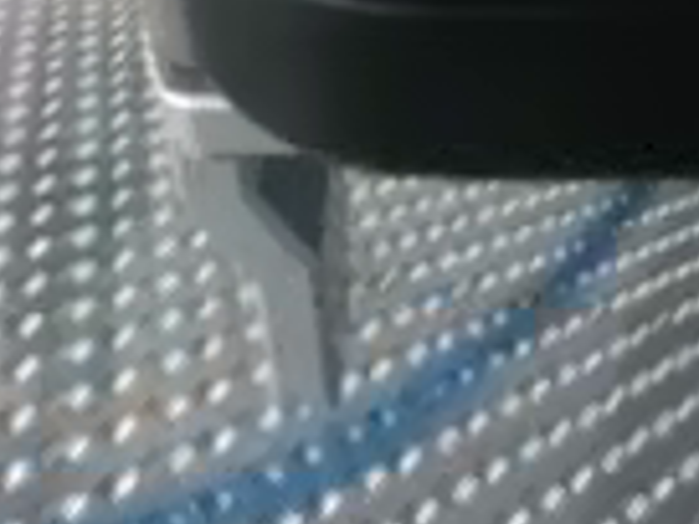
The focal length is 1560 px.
The estimated depth of the spot at pixel <506, 377> from the camera is 380 millimeters.
Of the spot at pixel <449, 208> and the spot at pixel <89, 516>, the more remote from the camera is the spot at pixel <449, 208>.
The Euclidean distance from the spot at pixel <89, 516> to the spot at pixel <449, 208> measures 210 millimeters.
The depth of the spot at pixel <17, 53> is 517 millimeters.
Measured in 3D, the distance from the spot at pixel <17, 53> to the spot at pixel <208, 459> is 239 millimeters.
